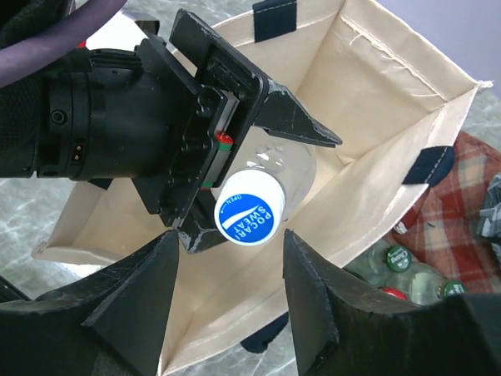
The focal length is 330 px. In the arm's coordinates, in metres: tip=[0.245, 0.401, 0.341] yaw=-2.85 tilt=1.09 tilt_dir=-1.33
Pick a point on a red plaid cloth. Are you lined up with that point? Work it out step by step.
Red plaid cloth: at (443, 239)
Where the gripper would land, going straight down: (229, 238)
Gap right in the picture ~ 0.322 m
Gap up in the picture ~ 0.026 m
Picture right, in the arm's axes = (cos(yaw), sin(yaw)) = (cos(-2.85), sin(-2.85)) = (-0.958, -0.287)
Picture up, in the arm's axes = (-sin(yaw), cos(yaw)) = (0.287, -0.958)
Move = gap right * picture right + gap up * picture up = 0.322 * (-0.958, -0.287) + 0.026 * (0.287, -0.958) = (-0.301, -0.117) m
Goal = tip + move = (0.245, 0.401) + (-0.301, -0.117) = (-0.056, 0.284) m
Length of the move = sqrt((-0.301)**2 + (-0.117)**2) = 0.323 m
Lined up (within 0.02 m)? 0.323 >= 0.02, so no
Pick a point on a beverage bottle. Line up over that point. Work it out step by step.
Beverage bottle: at (383, 258)
Where the gripper would land, going straight down: (229, 238)
Gap right in the picture ~ 0.162 m
Gap up in the picture ~ -0.004 m
Picture right, in the arm's axes = (cos(yaw), sin(yaw)) = (cos(-2.85), sin(-2.85)) = (-0.958, -0.287)
Picture up, in the arm's axes = (-sin(yaw), cos(yaw)) = (0.287, -0.958)
Move = gap right * picture right + gap up * picture up = 0.162 * (-0.958, -0.287) + (-0.004) * (0.287, -0.958) = (-0.156, -0.043) m
Goal = tip + move = (0.245, 0.401) + (-0.156, -0.043) = (0.089, 0.358) m
Length of the move = sqrt((-0.156)**2 + (-0.043)**2) = 0.162 m
Lined up before the move (within 0.02 m)? 0.162 >= 0.02, so no
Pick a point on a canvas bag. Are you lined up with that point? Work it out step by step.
Canvas bag: at (363, 72)
Where the gripper would land, going straight down: (229, 238)
Gap right in the picture ~ 0.138 m
Gap up in the picture ~ 0.177 m
Picture right, in the arm's axes = (cos(yaw), sin(yaw)) = (cos(-2.85), sin(-2.85)) = (-0.958, -0.287)
Picture up, in the arm's axes = (-sin(yaw), cos(yaw)) = (0.287, -0.958)
Move = gap right * picture right + gap up * picture up = 0.138 * (-0.958, -0.287) + 0.177 * (0.287, -0.958) = (-0.081, -0.209) m
Goal = tip + move = (0.245, 0.401) + (-0.081, -0.209) = (0.164, 0.192) m
Length of the move = sqrt((-0.081)**2 + (-0.209)**2) = 0.224 m
Lined up (within 0.02 m)? 0.224 >= 0.02, so no
